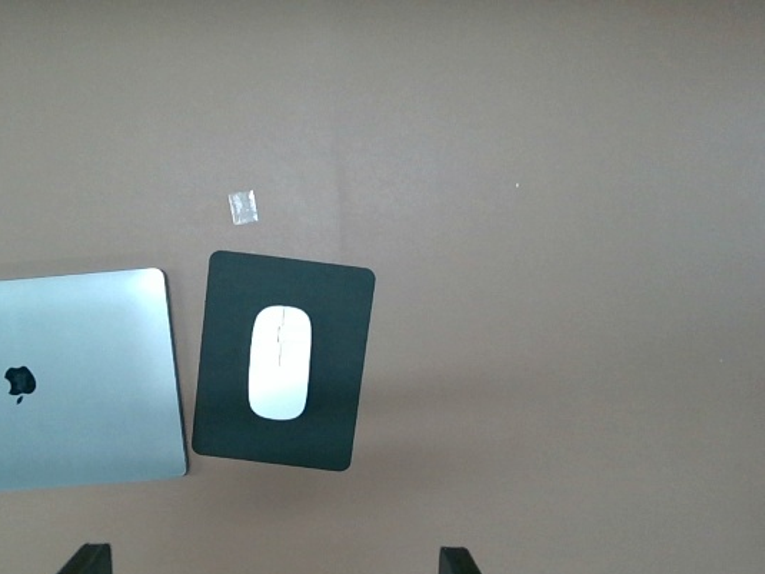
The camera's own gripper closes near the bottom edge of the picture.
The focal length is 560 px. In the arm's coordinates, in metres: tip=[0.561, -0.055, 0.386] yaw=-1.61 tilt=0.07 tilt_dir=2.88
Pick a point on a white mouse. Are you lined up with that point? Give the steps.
White mouse: pixel (280, 339)
Where the gripper would land: (307, 352)
Error right in the image ≈ -0.026 m
Error up in the image ≈ 0.013 m
Image right, in the arm's axes = (cos(yaw), sin(yaw)) = (cos(-1.61), sin(-1.61)) = (-0.039, -0.999)
Image up, in the arm's axes = (-sin(yaw), cos(yaw)) = (0.999, -0.039)
Move = error right × image right + error up × image up = -0.026 × (-0.039, -0.999) + 0.013 × (0.999, -0.039) = (0.014, 0.025) m
Goal = tip + move = (0.561, -0.055) + (0.014, 0.025) = (0.575, -0.030) m
Distance to move = √(0.014² + 0.025²) = 0.029 m
Lined up (within 0.02 m)? 0.029 ≥ 0.02, so no
